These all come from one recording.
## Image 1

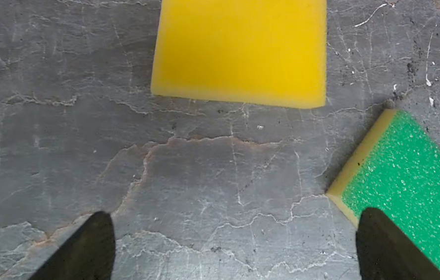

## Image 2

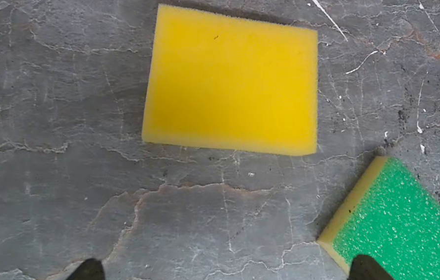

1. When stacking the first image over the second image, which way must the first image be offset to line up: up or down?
down
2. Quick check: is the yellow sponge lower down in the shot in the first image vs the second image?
no
